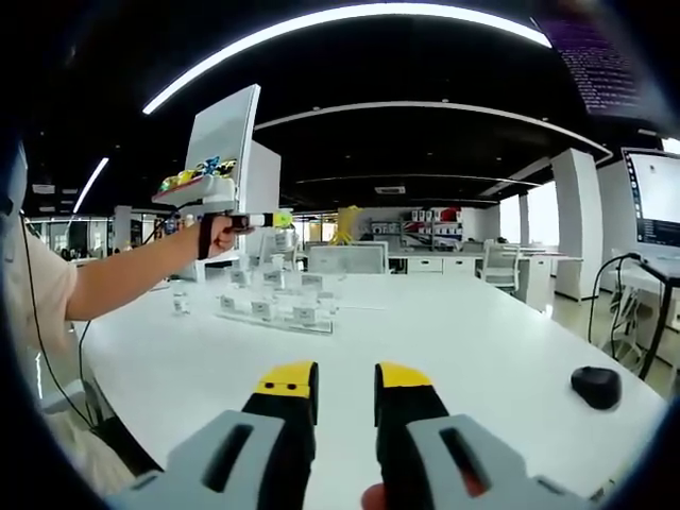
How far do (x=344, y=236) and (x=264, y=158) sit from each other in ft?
6.62

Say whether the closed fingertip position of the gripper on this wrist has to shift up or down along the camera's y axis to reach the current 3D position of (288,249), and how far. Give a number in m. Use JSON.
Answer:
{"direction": "up", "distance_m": 0.070}

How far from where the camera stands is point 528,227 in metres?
4.41

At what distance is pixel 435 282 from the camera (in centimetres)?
98.5

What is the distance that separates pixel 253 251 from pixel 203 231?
3.04m

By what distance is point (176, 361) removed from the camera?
0.858ft

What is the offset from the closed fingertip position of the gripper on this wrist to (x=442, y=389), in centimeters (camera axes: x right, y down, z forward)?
(11.2, 12.0, 11.0)

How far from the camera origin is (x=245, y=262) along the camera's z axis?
59.0 centimetres

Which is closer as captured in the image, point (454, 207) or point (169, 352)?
point (169, 352)

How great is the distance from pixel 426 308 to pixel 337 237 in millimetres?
2293

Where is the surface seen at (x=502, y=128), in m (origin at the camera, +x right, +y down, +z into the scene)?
(2.502, -2.085, 2.565)

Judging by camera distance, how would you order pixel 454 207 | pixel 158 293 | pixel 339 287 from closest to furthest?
pixel 339 287
pixel 158 293
pixel 454 207

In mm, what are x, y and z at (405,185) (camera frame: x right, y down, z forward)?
(1386, -1717, 5151)

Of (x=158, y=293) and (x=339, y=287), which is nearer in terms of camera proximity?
(x=339, y=287)

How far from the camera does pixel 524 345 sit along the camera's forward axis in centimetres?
30.0

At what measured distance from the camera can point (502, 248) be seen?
82.08 inches

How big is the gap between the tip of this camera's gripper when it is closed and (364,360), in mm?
236

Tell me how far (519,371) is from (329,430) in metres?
0.28

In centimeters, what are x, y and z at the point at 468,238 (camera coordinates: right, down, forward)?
(315.5, -46.0, 531.5)

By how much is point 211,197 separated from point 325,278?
30.0 centimetres

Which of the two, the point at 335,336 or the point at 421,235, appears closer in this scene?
the point at 335,336

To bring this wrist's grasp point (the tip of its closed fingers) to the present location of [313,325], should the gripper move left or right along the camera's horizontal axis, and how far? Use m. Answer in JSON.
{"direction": "left", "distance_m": 0.083}

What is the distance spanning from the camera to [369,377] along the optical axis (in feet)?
0.94

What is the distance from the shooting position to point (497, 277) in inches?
84.05

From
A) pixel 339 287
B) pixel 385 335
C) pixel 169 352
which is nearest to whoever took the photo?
pixel 169 352

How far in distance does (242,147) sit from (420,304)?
134.8 centimetres

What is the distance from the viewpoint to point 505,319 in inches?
17.47
